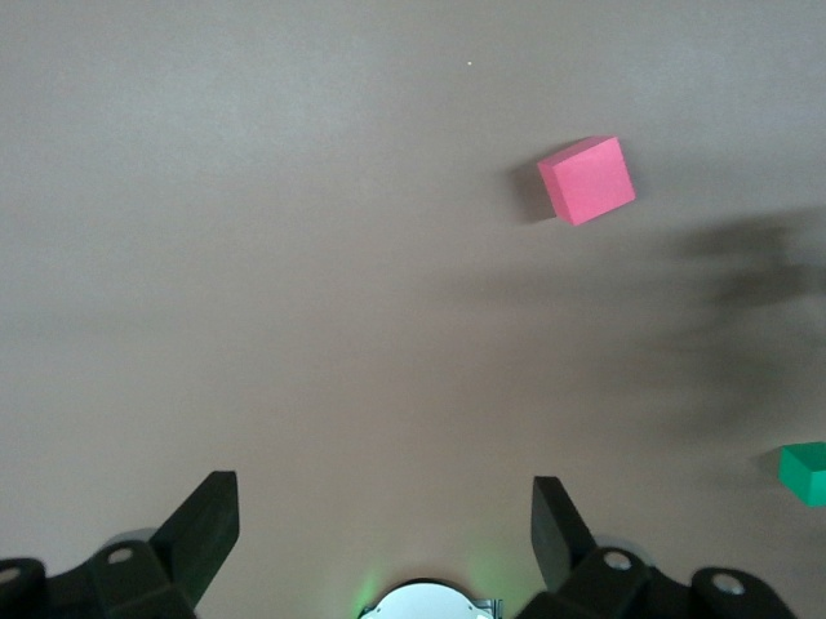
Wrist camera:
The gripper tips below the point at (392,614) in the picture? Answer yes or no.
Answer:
No.
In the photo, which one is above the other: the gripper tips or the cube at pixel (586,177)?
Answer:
In the photo, the cube at pixel (586,177) is above the gripper tips.
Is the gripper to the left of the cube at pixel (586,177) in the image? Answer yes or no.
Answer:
yes
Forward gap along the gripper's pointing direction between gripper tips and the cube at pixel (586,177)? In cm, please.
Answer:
Looking down the gripper's axis, the fingertips are behind the cube at pixel (586,177) by 29 centimetres.
